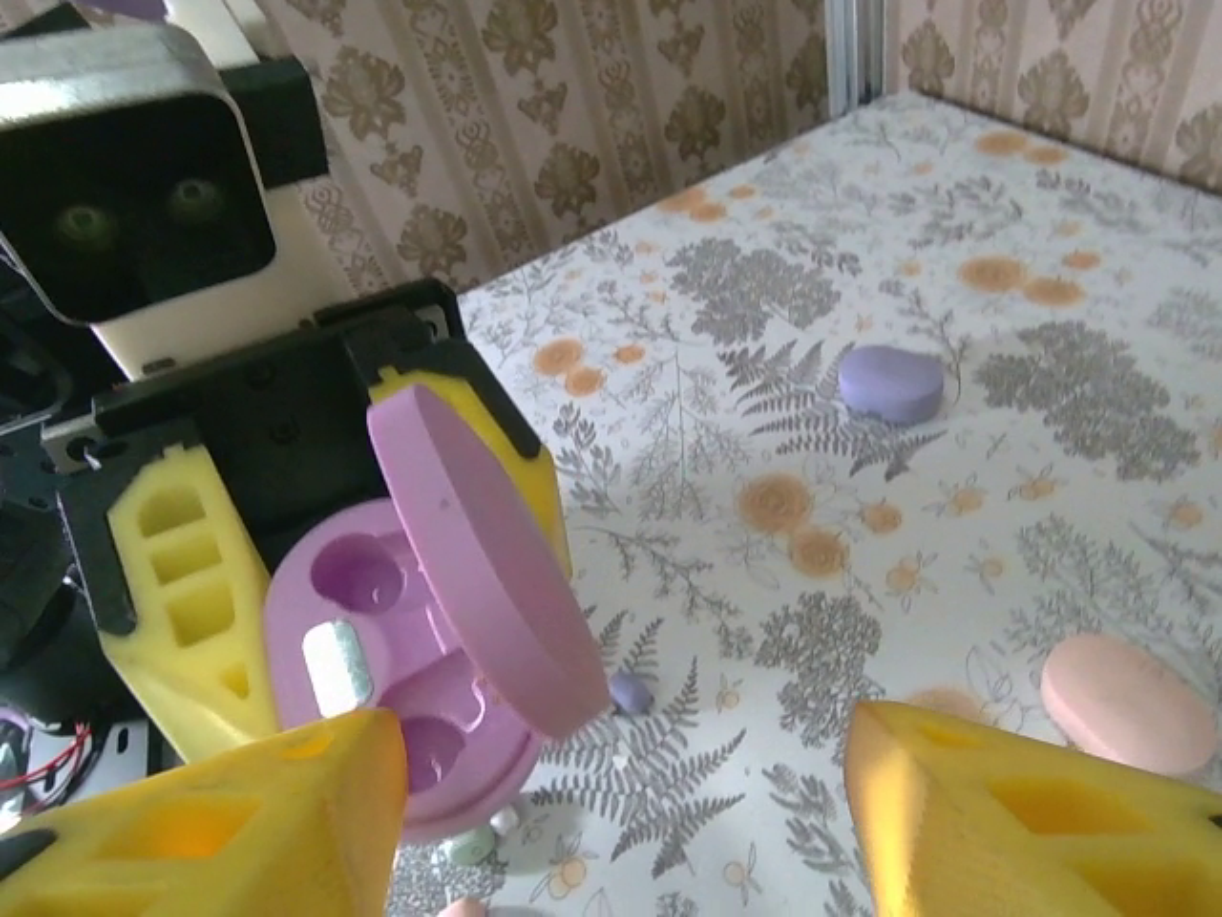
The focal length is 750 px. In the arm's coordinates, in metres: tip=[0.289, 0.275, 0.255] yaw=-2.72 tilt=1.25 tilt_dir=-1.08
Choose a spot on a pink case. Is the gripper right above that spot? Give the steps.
Pink case: pixel (1127, 702)
Going straight down, the gripper lands: below the picture
Offset right in the picture ≈ 0.151 m
Offset up in the picture ≈ 0.091 m
Picture right, in the arm's axes = (cos(yaw), sin(yaw)) = (cos(-2.72), sin(-2.72)) = (-0.912, -0.409)
Picture up, in the arm's axes = (-sin(yaw), cos(yaw)) = (0.409, -0.912)
Move = offset right × picture right + offset up × picture up = 0.151 × (-0.912, -0.409) + 0.091 × (0.409, -0.912) = (-0.100, -0.145) m
New position = tip + move = (0.289, 0.275) + (-0.100, -0.145) = (0.189, 0.130) m
Length of the move = √((-0.100)² + (-0.145)²) = 0.176 m
Lined up (within 0.02 m)? 0.176 ≥ 0.02, so no
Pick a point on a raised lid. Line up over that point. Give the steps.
Raised lid: pixel (487, 564)
Going straight down, the gripper lands: below the picture
Offset right in the picture ≈ -0.014 m
Offset up in the picture ≈ 0.020 m
Picture right, in the arm's axes = (cos(yaw), sin(yaw)) = (cos(-2.72), sin(-2.72)) = (-0.912, -0.409)
Picture up, in the arm's axes = (-sin(yaw), cos(yaw)) = (0.409, -0.912)
Move = offset right × picture right + offset up × picture up = -0.014 × (-0.912, -0.409) + 0.020 × (0.409, -0.912) = (0.021, -0.013) m
New position = tip + move = (0.289, 0.275) + (0.021, -0.013) = (0.310, 0.262) m
Length of the move = √(0.021² + (-0.013)²) = 0.025 m
Lined up to begin with (within 0.02 m)? 0.025 ≥ 0.02, so no
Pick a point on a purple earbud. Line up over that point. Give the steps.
Purple earbud: pixel (629, 692)
Going straight down, the gripper lands: below the picture
Offset right in the picture ≈ -0.045 m
Offset up in the picture ≈ 0.132 m
Picture right, in the arm's axes = (cos(yaw), sin(yaw)) = (cos(-2.72), sin(-2.72)) = (-0.912, -0.409)
Picture up, in the arm's axes = (-sin(yaw), cos(yaw)) = (0.409, -0.912)
Move = offset right × picture right + offset up × picture up = -0.045 × (-0.912, -0.409) + 0.132 × (0.409, -0.912) = (0.095, -0.102) m
New position = tip + move = (0.289, 0.275) + (0.095, -0.102) = (0.384, 0.173) m
Length of the move = √(0.095² + (-0.102)²) = 0.139 m
Lined up to begin with (within 0.02 m)? 0.139 ≥ 0.02, so no
